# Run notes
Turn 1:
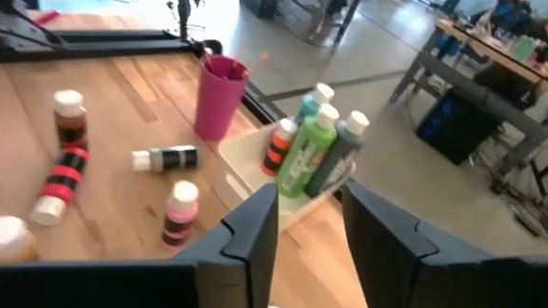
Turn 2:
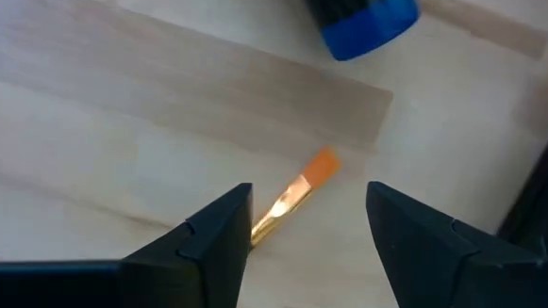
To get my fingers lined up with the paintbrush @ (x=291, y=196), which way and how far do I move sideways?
Left 0.9 centimeters.
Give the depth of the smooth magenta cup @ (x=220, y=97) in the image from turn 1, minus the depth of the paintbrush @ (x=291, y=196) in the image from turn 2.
32.8 centimeters.
